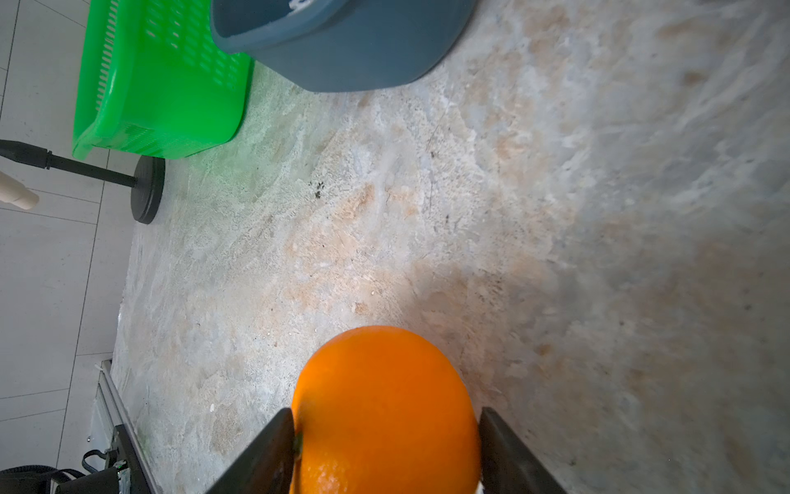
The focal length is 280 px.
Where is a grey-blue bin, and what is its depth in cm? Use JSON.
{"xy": [344, 45], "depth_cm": 12.3}
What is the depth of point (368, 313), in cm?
16.0
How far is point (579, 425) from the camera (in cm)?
9.7
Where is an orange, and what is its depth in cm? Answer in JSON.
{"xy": [385, 420], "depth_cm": 7.6}
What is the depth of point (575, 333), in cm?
10.0
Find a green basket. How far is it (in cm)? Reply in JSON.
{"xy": [163, 88], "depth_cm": 22.2}
